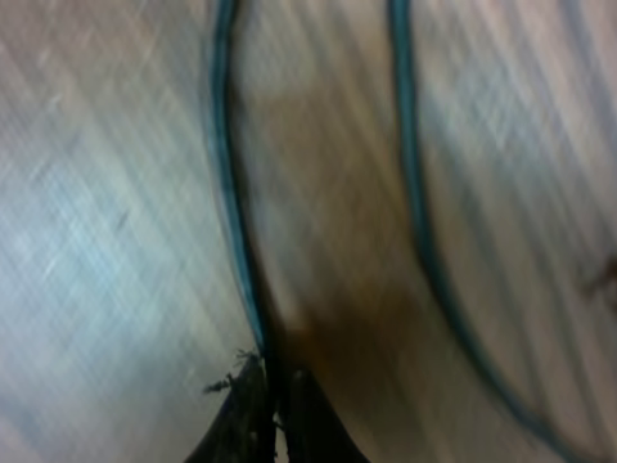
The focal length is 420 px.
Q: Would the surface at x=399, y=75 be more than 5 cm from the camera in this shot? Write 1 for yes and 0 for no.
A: 1
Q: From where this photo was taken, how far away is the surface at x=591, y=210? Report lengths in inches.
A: I'd say 3.5 in.
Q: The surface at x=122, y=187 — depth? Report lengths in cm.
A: Roughly 9.3 cm from the viewpoint.
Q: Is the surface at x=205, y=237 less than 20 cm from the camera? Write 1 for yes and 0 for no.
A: 1
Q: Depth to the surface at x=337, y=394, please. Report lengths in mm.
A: I'd say 102 mm.
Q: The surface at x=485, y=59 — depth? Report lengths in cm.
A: It's 8.4 cm away.
